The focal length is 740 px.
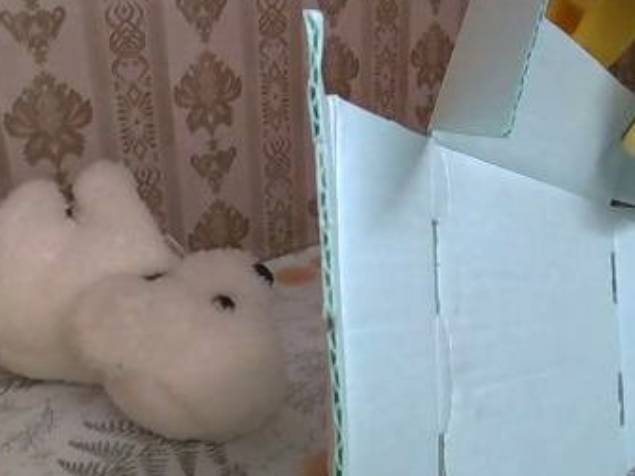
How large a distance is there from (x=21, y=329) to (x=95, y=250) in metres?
0.068

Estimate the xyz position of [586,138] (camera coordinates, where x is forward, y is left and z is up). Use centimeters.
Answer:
(21.8, -8.0, 2.9)

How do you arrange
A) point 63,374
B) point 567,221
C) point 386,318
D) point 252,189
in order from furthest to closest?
1. point 252,189
2. point 63,374
3. point 567,221
4. point 386,318

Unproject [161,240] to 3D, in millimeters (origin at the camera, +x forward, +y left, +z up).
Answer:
(505, 106, -2)

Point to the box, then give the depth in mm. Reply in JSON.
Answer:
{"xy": [528, 278], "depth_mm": 191}

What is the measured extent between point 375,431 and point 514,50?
7.3 cm

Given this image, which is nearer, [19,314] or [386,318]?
[386,318]

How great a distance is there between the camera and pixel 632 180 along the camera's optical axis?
0.246 meters

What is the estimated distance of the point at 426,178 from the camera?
151 mm

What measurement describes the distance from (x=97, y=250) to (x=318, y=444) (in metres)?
0.189

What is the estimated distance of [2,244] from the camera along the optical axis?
0.474 meters

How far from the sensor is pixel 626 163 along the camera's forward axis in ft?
0.793

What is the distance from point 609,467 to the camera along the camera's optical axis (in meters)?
0.236

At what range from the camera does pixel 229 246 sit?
2.353 feet

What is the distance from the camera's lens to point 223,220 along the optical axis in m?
0.703

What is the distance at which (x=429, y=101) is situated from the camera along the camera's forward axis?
0.831 meters

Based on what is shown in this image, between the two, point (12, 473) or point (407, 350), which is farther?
point (12, 473)

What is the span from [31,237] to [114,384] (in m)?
0.122
